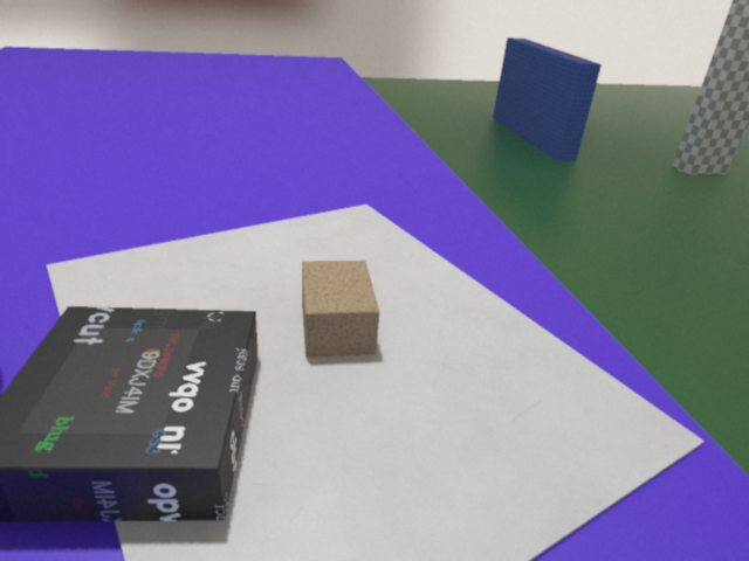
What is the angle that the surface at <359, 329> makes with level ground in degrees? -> approx. 90 degrees
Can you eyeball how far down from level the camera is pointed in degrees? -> approx. 31 degrees
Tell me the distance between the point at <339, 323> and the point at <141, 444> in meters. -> approx. 0.132 m
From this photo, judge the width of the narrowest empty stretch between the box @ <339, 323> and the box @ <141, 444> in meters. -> approx. 0.028 m
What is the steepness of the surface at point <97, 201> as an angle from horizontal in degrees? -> approx. 0 degrees
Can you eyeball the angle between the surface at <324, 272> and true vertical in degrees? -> approx. 90 degrees
